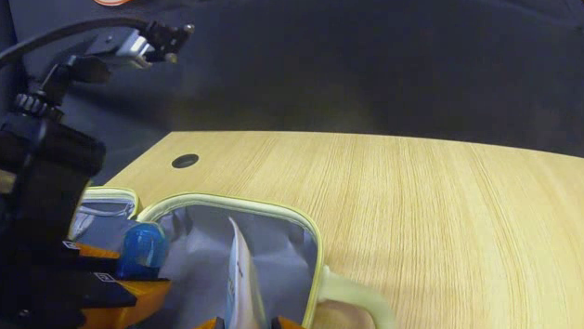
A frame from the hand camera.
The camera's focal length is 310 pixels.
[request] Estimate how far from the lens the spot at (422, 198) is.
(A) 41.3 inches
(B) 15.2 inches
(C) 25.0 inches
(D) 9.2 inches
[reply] B
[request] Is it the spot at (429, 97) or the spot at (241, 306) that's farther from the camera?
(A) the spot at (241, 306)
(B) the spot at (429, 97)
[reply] B
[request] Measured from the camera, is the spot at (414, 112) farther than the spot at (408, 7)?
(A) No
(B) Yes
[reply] B
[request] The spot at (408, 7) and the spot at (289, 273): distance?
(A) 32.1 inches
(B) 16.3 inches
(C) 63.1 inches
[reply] B
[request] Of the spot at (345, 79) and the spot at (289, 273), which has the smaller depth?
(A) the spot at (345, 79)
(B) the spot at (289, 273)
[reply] B
